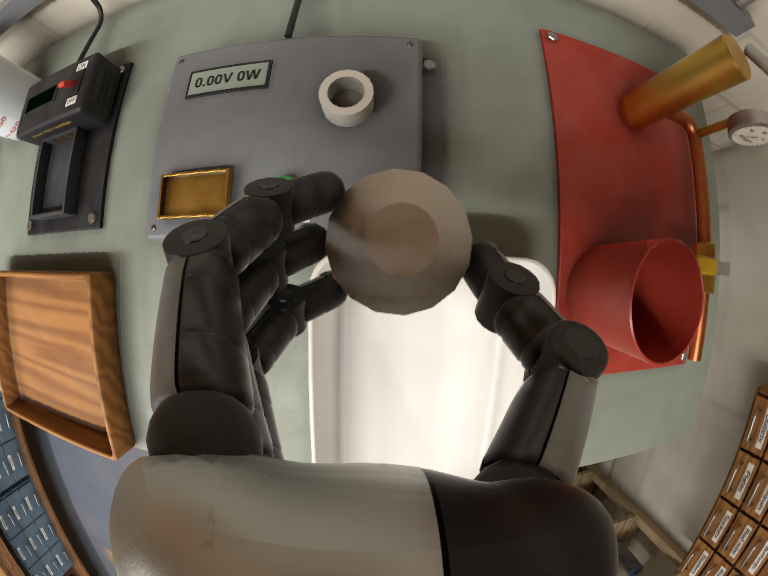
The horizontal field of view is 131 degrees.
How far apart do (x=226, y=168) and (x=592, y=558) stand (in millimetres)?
332

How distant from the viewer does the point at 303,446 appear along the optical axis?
34.5 cm

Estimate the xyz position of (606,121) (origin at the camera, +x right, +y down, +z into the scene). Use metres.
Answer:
(0.277, -0.208, 0.319)

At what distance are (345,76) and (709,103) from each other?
856 millimetres

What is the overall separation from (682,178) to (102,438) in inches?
35.32

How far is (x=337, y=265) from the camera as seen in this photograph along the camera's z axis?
118 millimetres

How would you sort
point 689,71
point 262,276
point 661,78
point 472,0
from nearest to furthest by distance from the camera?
point 262,276 → point 689,71 → point 661,78 → point 472,0

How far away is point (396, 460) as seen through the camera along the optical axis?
1.130ft

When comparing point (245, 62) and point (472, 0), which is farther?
point (472, 0)

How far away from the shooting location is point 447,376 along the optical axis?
0.339m

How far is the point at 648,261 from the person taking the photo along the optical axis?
0.291m

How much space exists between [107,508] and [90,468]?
0.310 metres

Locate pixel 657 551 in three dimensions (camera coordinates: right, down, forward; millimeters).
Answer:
(1008, 971, 662)

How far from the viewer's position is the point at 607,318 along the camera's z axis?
256 millimetres

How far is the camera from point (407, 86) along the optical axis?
282 millimetres

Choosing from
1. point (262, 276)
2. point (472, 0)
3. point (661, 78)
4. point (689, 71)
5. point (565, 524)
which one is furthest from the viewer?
point (472, 0)

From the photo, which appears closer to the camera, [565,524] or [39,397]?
[565,524]

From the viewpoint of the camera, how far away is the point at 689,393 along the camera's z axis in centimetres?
35.9

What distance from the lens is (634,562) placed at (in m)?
0.666

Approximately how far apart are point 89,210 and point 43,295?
165mm

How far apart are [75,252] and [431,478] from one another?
1.697ft

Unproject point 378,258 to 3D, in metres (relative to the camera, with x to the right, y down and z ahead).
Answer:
(-0.002, -0.009, 0.107)

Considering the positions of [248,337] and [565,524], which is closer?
[565,524]
